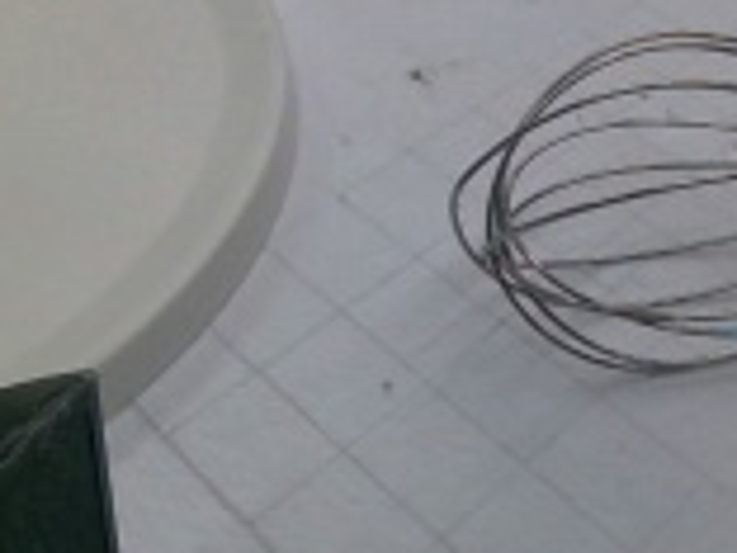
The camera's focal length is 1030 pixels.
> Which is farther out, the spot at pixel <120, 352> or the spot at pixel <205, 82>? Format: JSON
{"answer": "spot at pixel <205, 82>"}
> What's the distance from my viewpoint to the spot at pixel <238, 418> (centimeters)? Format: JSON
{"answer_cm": 18.0}
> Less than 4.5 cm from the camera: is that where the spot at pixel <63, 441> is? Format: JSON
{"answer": false}
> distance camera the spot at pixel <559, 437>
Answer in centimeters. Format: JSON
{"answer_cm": 17.1}
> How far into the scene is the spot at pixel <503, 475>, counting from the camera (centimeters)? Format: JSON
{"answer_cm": 16.8}
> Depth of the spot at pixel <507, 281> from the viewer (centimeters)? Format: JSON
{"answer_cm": 19.6}
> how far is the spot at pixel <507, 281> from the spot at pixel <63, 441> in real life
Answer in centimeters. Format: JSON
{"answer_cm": 11.7}
